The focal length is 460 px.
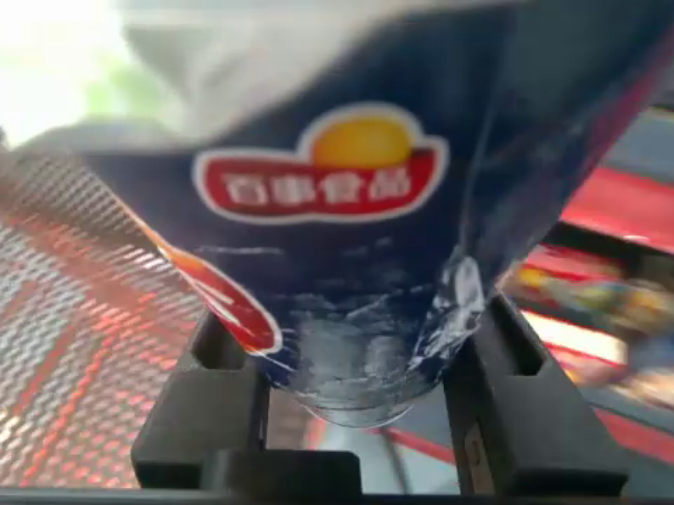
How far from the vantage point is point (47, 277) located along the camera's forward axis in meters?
0.37

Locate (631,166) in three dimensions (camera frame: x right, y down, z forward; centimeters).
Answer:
(18.4, -5.4, 29.9)

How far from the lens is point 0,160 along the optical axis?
1.249ft

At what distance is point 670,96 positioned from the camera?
1.042 feet

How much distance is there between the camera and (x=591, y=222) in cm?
32.8

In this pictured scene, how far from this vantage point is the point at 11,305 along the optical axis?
0.36 m

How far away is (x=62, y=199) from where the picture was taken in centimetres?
37.4

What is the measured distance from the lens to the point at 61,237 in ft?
1.23

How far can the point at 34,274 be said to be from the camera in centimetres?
36.7

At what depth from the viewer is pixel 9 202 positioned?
38.2 cm
